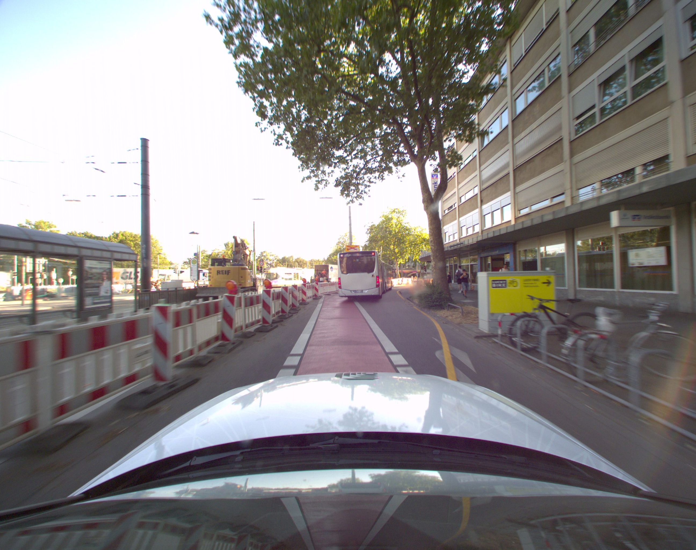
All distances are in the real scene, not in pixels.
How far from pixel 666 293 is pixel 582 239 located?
3407 mm

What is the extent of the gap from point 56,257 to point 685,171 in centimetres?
1870

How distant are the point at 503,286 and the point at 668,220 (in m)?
6.16

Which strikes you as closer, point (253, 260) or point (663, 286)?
point (663, 286)

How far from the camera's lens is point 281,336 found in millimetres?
6870

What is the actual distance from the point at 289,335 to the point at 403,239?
134ft

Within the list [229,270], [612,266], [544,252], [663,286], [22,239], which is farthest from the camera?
[229,270]

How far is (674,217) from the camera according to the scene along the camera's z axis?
7.65m

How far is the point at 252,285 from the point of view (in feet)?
61.6

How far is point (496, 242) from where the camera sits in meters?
14.9

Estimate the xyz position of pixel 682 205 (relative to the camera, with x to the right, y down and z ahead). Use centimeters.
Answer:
(947, -193, 747)

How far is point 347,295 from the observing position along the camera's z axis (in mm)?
15268

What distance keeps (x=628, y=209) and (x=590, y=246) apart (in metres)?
3.07

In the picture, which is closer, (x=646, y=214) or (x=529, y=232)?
(x=646, y=214)

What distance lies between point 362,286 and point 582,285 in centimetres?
1004

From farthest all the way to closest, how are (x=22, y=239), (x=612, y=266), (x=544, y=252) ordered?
1. (x=544, y=252)
2. (x=612, y=266)
3. (x=22, y=239)

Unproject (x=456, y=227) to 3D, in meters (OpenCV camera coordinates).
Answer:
(9.16, -4.06, 23.11)

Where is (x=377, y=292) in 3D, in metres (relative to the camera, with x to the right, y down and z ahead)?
(1.41, 1.10, 15.05)

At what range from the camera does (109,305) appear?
32.9ft

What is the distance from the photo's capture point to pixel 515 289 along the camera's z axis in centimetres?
651

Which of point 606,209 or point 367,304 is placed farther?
point 367,304

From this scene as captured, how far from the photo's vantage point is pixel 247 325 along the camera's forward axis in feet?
19.1

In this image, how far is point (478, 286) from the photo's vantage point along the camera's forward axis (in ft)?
22.6
